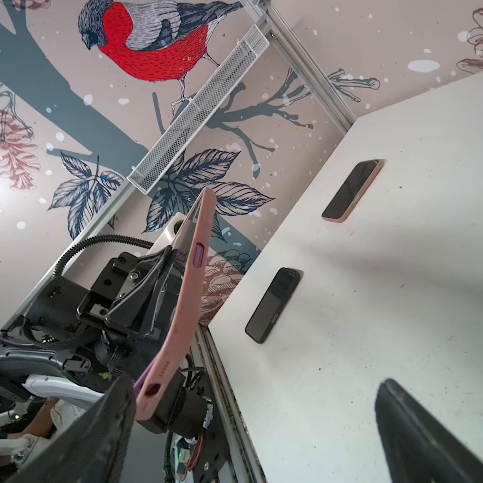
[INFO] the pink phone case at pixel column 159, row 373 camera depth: 0.123 m
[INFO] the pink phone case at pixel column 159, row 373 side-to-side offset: left 0.043 m
